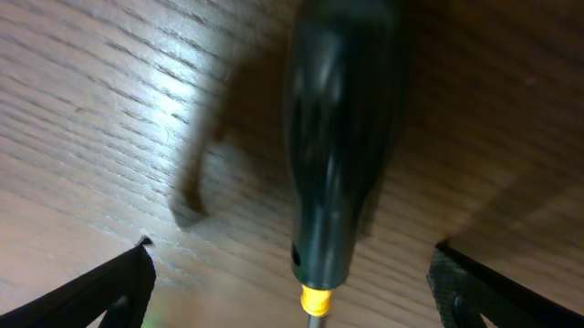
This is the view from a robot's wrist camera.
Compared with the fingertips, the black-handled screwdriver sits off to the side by 1.0 cm right.
